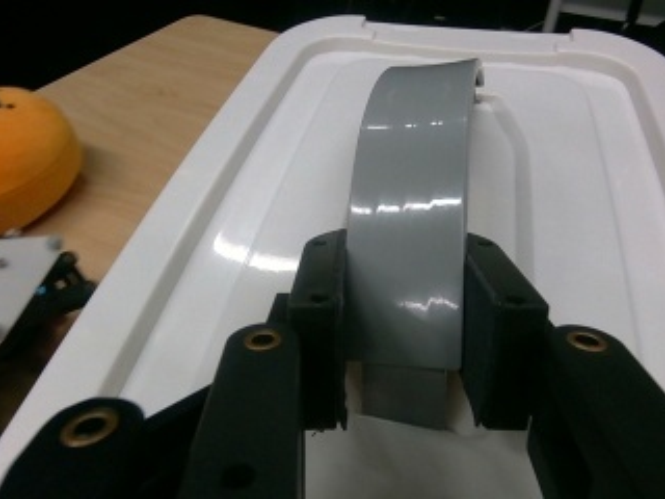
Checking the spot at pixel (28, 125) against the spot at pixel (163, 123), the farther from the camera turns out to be the spot at pixel (163, 123).
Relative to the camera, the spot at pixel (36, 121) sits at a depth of 14 inches.
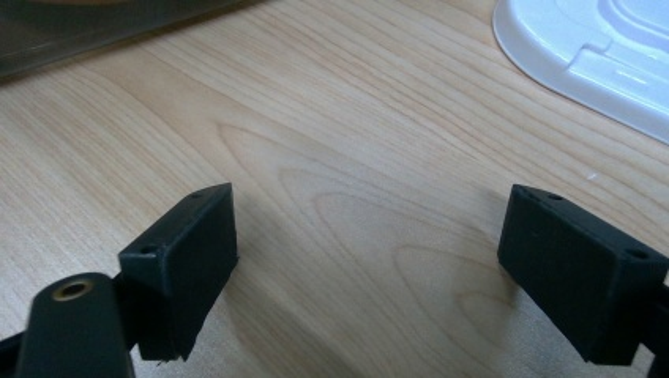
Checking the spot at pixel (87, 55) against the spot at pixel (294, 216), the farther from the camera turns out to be the spot at pixel (87, 55).
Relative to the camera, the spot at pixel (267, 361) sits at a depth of 3 inches.
